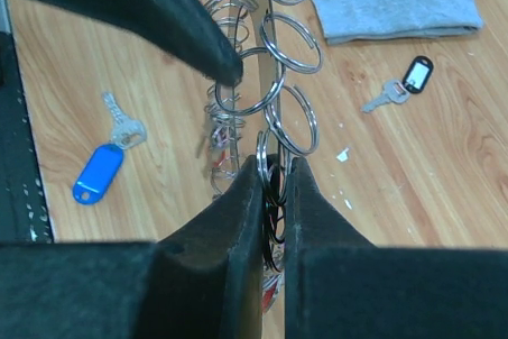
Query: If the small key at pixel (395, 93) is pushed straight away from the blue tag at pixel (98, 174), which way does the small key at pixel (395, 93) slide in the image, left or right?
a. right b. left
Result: a
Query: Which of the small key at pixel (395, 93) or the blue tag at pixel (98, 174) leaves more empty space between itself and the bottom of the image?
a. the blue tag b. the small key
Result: b
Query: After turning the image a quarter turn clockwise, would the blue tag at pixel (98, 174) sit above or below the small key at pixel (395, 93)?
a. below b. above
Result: b
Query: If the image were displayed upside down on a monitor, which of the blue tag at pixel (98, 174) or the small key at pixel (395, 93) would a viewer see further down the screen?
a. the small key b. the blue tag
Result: a
